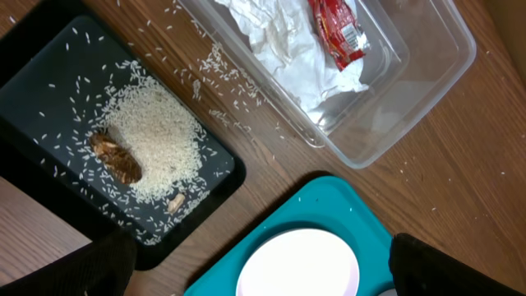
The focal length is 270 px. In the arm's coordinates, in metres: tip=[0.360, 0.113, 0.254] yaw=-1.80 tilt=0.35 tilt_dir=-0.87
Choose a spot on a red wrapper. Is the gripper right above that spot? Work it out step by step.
Red wrapper: at (342, 35)
Going straight down, the gripper lands at: (221, 140)
Gap right in the image ≈ 0.146 m
Gap up in the image ≈ 0.130 m
Image right, in the arm's axes = (cos(yaw), sin(yaw)) = (cos(-1.80), sin(-1.80)) = (-0.227, -0.974)
Image up, in the arm's axes = (-sin(yaw), cos(yaw)) = (0.974, -0.227)
Move = gap right · image right + gap up · image up = 0.146 · (-0.227, -0.974) + 0.130 · (0.974, -0.227) = (0.093, -0.172) m
Goal = tip + move = (0.360, 0.113) + (0.093, -0.172) = (0.453, -0.059) m
Distance to move = √(0.093² + (-0.172)²) = 0.196 m
Lined up (within 0.02 m)? 0.196 ≥ 0.02, so no
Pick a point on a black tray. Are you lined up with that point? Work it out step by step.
Black tray: at (37, 39)
Going straight down, the gripper lands at: (221, 140)
Gap right in the image ≈ -0.190 m
Gap up in the image ≈ 0.112 m
Image right, in the arm's axes = (cos(yaw), sin(yaw)) = (cos(-1.80), sin(-1.80)) = (-0.227, -0.974)
Image up, in the arm's axes = (-sin(yaw), cos(yaw)) = (0.974, -0.227)
Move = gap right · image right + gap up · image up = -0.190 · (-0.227, -0.974) + 0.112 · (0.974, -0.227) = (0.152, 0.160) m
Goal = tip + move = (0.360, 0.113) + (0.152, 0.160) = (0.512, 0.273) m
Distance to move = √(0.152² + 0.160²) = 0.221 m
Lined up (within 0.02 m)? 0.221 ≥ 0.02, so no
